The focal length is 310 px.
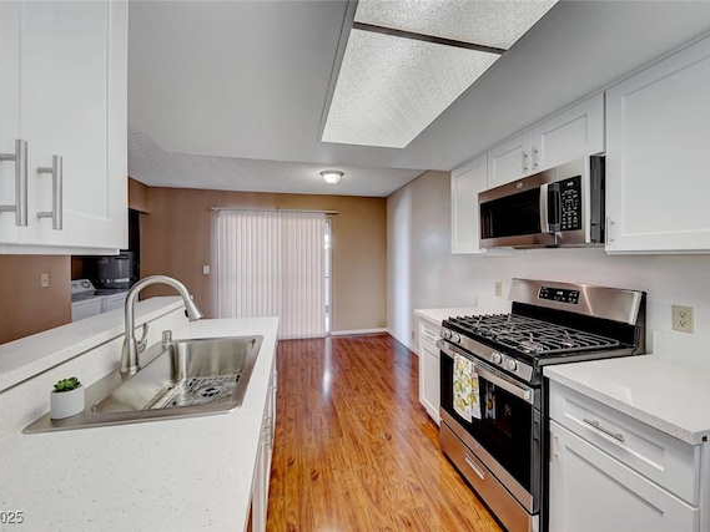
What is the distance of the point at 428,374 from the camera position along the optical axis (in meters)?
2.48

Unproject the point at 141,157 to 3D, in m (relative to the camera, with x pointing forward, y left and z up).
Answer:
(3.17, 2.18, 1.10)

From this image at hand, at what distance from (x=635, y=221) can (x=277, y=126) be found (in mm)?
1844

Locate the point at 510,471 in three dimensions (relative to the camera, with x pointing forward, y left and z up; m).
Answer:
(1.46, -0.72, -0.96)

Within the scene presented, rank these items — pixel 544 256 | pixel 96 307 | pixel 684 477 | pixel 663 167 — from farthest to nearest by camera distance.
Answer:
1. pixel 96 307
2. pixel 544 256
3. pixel 663 167
4. pixel 684 477

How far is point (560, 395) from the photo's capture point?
1288mm

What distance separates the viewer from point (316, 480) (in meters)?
1.87

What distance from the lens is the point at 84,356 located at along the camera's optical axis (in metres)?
1.10

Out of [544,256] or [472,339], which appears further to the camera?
[544,256]

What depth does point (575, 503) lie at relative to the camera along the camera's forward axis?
122 centimetres

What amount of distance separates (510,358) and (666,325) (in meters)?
0.71

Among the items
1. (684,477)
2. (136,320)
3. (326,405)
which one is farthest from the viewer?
(326,405)

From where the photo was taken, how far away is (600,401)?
1.11m

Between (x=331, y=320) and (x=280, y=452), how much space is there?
9.90ft

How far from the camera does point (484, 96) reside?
1.49 m

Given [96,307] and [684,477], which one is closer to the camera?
[684,477]

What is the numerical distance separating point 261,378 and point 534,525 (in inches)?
52.4

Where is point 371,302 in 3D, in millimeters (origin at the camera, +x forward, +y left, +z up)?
(5288, -268, -613)

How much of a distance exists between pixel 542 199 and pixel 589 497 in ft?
4.22

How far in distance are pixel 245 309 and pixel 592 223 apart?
441 cm

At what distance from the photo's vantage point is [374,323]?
17.4ft

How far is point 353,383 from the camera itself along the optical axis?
3.27 meters

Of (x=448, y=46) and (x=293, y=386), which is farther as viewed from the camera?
(x=293, y=386)
